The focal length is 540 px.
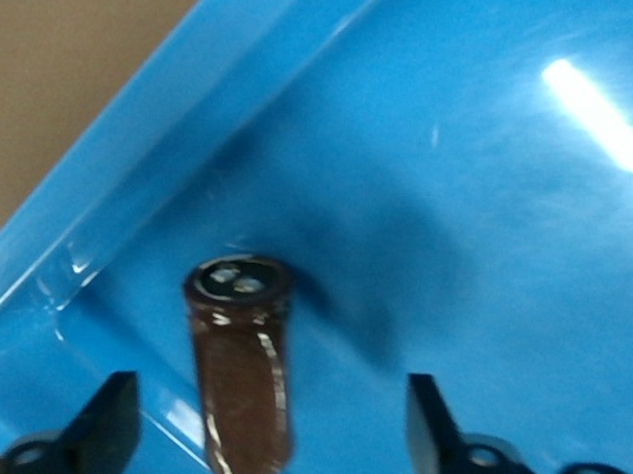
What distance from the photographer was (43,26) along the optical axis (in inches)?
5.50

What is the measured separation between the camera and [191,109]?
113mm

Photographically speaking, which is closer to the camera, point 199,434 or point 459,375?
point 459,375

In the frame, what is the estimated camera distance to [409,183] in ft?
0.47

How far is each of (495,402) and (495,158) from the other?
0.08 m

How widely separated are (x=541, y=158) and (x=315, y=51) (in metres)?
0.06

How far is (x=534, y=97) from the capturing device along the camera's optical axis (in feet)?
0.42

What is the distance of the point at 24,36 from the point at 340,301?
116mm

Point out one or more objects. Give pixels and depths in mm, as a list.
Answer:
- brown electrolytic capacitor (241, 380): 146 mm

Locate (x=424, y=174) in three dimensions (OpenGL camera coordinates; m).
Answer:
(0.028, 0.016, -0.141)

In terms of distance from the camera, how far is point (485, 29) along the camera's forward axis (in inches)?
4.87

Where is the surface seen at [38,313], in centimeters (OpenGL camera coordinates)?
(-8.9, -2.4, -17.0)

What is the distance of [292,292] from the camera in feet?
0.48

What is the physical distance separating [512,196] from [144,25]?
0.11 metres

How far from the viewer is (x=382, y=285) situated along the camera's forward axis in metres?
0.16

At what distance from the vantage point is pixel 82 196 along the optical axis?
12.5cm

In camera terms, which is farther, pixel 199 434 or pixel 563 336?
pixel 199 434
